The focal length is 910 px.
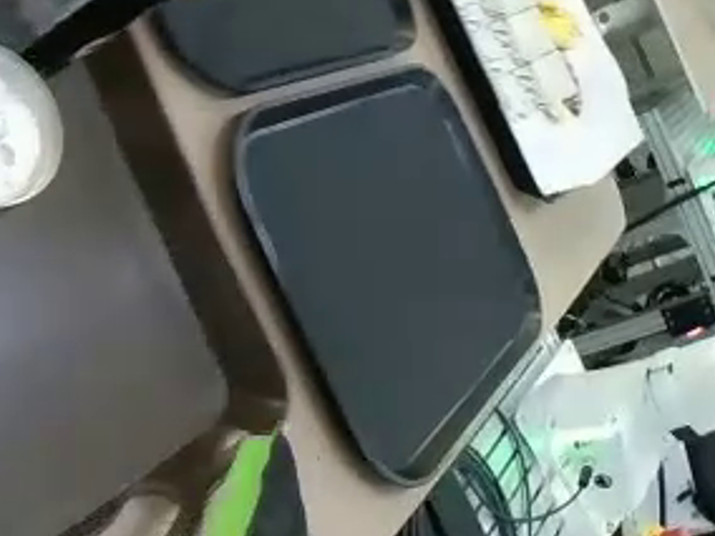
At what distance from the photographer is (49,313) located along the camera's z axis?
399mm

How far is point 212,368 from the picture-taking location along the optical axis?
18.71 inches

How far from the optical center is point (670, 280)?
8.475ft

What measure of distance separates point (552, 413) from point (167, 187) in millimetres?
763

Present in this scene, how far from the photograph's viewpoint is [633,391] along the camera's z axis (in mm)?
1048

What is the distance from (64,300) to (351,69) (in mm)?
350

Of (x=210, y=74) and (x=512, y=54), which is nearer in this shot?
(x=210, y=74)

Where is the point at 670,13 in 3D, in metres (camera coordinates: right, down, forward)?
(0.874, -0.714, 2.375)

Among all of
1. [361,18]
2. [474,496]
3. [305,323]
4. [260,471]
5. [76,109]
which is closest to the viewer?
[260,471]

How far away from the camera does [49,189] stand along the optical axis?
16.44 inches

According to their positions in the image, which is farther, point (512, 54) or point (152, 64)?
point (512, 54)

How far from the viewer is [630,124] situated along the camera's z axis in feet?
3.34

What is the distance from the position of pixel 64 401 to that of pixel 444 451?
302 millimetres

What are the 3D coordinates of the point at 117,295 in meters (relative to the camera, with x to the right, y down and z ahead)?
(-0.118, 0.015, 0.436)

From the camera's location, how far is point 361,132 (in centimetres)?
66.7

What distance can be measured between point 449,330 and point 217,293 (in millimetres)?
256

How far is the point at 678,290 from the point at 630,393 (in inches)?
64.72

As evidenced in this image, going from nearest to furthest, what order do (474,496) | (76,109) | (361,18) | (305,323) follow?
1. (76,109)
2. (305,323)
3. (361,18)
4. (474,496)

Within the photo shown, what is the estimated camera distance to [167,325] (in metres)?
0.46

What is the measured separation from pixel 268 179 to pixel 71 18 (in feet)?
0.71

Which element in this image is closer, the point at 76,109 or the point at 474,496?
the point at 76,109

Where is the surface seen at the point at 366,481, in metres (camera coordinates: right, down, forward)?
(0.003, 0.132, 0.551)

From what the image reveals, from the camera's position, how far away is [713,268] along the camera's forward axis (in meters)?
2.44
